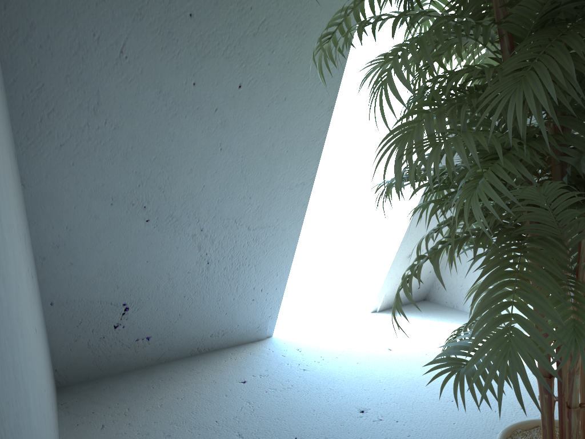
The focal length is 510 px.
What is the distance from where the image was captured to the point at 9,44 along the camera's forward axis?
1.38 meters

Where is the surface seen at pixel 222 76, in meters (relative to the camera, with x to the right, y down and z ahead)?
(-0.23, -0.48, 1.70)

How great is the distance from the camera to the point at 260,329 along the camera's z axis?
277 cm

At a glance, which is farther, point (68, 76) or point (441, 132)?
point (68, 76)

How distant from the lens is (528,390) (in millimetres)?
796

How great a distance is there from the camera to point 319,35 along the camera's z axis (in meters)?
1.75

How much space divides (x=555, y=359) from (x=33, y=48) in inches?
58.2

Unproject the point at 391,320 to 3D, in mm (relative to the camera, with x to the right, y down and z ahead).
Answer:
(577, 594, 2967)

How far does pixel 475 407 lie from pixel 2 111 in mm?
1800

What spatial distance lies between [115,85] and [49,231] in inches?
24.0

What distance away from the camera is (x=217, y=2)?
153 centimetres

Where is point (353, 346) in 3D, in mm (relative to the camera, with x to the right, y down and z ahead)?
(313, 654, 2606)

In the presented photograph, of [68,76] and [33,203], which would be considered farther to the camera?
[33,203]

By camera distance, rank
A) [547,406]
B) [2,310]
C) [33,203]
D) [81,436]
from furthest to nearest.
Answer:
[81,436] → [33,203] → [547,406] → [2,310]

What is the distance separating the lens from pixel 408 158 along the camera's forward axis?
2.79 ft

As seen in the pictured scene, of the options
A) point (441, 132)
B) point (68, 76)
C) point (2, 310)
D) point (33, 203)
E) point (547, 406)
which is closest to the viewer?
point (2, 310)

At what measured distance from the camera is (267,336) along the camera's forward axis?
285 cm

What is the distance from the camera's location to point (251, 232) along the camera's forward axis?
2.25 metres

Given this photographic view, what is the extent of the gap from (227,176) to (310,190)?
414mm

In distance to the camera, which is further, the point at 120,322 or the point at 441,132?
the point at 120,322

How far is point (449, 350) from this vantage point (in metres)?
1.08

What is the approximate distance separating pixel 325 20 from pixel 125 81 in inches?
27.3

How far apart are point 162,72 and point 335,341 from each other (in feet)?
5.55
